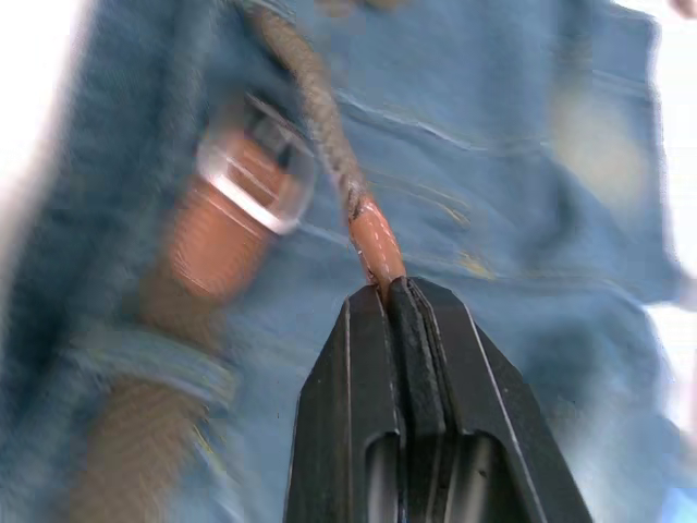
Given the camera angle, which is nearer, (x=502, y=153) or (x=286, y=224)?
(x=286, y=224)

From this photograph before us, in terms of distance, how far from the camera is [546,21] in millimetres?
292

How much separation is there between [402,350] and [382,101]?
172mm

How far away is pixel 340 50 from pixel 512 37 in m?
0.133

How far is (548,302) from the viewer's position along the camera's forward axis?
0.243 m

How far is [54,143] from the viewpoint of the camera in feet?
0.453

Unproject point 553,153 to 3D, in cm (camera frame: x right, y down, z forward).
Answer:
(13.6, -6.9, 28.5)

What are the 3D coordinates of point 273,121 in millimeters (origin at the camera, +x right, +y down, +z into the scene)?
(-29, -50, 157)

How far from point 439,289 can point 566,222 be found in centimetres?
21.6

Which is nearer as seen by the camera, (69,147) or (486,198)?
(69,147)

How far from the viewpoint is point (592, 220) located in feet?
0.954

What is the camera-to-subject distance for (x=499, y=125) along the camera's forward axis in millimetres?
253

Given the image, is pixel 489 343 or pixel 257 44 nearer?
pixel 489 343

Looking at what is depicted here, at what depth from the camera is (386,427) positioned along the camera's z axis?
0.179ft

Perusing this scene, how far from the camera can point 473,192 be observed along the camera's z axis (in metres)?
0.235

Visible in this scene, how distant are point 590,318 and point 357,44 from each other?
0.198 m

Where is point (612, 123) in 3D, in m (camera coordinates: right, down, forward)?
(0.209, -0.106, 0.340)

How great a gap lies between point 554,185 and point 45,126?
0.261 meters

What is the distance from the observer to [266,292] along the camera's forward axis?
0.511 ft

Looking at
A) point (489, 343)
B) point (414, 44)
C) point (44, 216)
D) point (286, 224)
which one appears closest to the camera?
point (489, 343)

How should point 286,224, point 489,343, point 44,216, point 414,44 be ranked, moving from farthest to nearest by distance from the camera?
point 414,44, point 286,224, point 44,216, point 489,343

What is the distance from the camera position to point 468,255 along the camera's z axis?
22.5cm

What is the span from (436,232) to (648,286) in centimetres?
22.6
